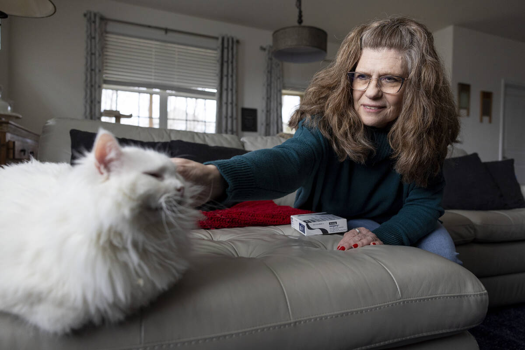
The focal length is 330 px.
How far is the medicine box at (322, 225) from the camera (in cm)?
121.3
